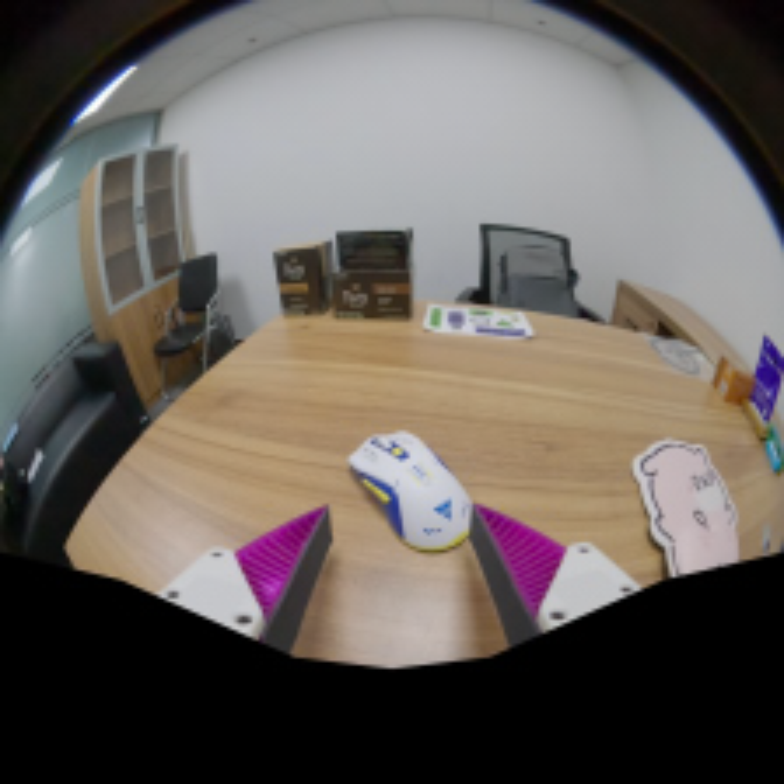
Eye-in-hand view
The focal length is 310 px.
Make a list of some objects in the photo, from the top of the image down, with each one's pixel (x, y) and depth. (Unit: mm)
black chair: [523, 267], 1070 mm
dark brown box: [302, 271], 556 mm
black chair: [197, 278], 1627 mm
dark brown box: [355, 292], 545 mm
white sticker sheet: [481, 320], 557 mm
white computer mouse: [428, 509], 207 mm

